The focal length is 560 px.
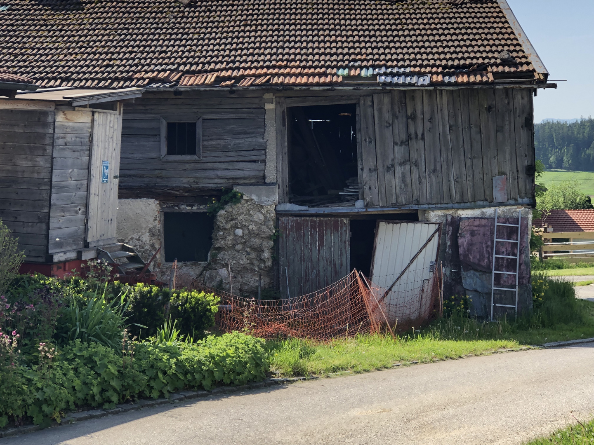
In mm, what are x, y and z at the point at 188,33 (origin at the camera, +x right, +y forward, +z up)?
(-2653, 13562, 4627)

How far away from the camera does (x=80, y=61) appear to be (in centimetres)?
1279

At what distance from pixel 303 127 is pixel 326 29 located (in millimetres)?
2922

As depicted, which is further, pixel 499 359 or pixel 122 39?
pixel 122 39

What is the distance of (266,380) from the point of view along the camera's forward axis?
7.38 m

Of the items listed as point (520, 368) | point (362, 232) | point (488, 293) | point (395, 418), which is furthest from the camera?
point (362, 232)

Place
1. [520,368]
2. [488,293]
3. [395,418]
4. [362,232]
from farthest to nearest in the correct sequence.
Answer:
[362,232], [488,293], [520,368], [395,418]

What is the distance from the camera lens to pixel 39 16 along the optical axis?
14.7 m

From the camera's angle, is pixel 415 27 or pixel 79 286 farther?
pixel 415 27

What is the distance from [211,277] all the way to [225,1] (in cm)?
748

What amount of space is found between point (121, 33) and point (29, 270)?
7172 millimetres

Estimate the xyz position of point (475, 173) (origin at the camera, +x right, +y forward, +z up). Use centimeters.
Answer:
(394, 1223, 109)

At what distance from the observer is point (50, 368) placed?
6117 mm

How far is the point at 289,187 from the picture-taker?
15594 mm

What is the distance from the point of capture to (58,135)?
939 cm

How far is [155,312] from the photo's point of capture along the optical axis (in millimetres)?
8070

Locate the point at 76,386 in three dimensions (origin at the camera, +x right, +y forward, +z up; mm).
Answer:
(-2372, 5965, -1760)

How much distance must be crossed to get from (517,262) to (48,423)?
9.56 m

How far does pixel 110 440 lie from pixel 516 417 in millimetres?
4230

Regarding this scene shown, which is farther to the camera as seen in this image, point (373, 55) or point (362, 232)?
point (362, 232)

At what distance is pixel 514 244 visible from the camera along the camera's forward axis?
39.0 feet

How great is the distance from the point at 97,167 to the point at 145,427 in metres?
5.98

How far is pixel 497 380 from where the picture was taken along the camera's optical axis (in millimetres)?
7488
